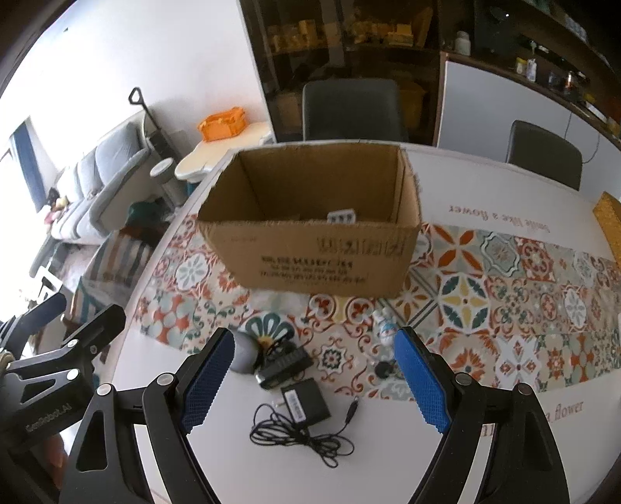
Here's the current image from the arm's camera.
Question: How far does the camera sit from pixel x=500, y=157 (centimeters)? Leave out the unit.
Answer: 78.7

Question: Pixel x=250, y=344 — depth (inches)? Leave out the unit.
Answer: 11.1

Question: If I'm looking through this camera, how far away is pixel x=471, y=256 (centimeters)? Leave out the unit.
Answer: 33.2

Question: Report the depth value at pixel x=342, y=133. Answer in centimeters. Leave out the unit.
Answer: 80.0

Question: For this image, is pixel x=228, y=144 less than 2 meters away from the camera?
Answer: yes

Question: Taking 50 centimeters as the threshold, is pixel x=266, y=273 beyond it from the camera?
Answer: no

